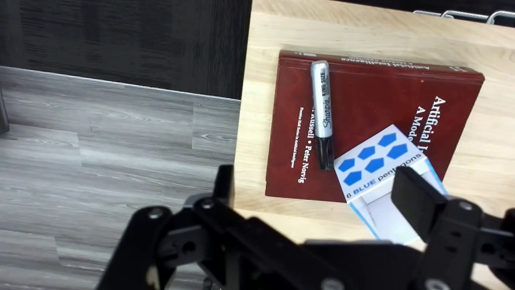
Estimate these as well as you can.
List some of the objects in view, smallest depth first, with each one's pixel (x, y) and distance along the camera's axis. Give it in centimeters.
silver marker: [319, 69]; 32.8 cm
white paper box: [365, 173]; 33.6 cm
red book: [432, 105]; 36.1 cm

